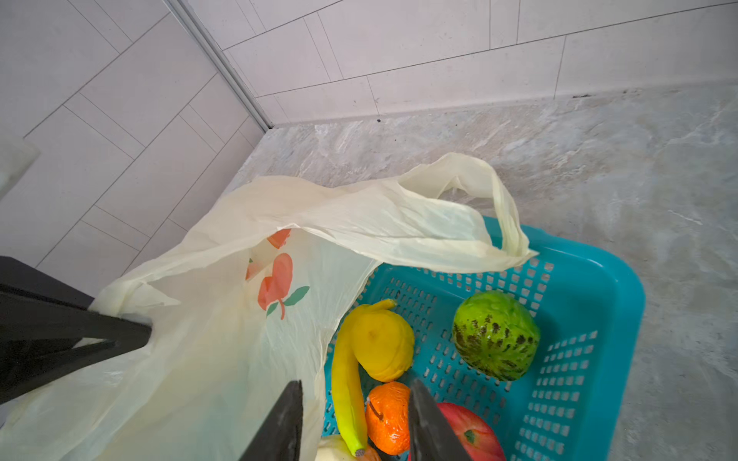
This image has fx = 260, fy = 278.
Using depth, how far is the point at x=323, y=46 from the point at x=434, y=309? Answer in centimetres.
52.6 centimetres

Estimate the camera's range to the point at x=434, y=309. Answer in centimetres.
31.4 centimetres

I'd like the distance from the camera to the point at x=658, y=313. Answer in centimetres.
23.2 centimetres

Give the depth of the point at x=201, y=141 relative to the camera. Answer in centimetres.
71.1 centimetres

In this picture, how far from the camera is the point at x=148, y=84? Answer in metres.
0.601 metres

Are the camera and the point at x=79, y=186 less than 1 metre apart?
Yes

